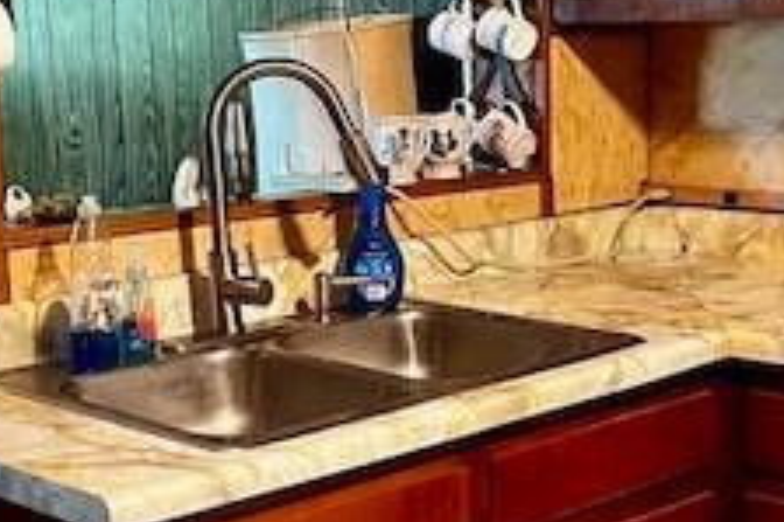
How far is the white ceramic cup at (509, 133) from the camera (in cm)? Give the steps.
Endpoints: (510, 102), (510, 172)
True size: about 12.7 cm
Size in the image = 172 - 102 = 70 px
Focal length: about 1700 px
Depth = focal length * true size / size in the image = 1700 * 12.7 / 70 = 308.4 cm
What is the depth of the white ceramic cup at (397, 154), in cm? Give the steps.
Endpoints: (400, 115), (399, 187)
True size: about 12.6 cm
Size in the image = sqrt((400 - 399)^2 + (187 - 115)^2) = 72 px
Depth = focal length * true size / size in the image = 1700 * 12.6 / 72 = 297.5 cm
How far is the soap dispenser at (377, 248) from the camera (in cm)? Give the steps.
Endpoints: (373, 181), (373, 314)
True size: about 20.8 cm
Size in the image = 314 - 181 = 133 px
Depth = focal length * true size / size in the image = 1700 * 20.8 / 133 = 265.9 cm
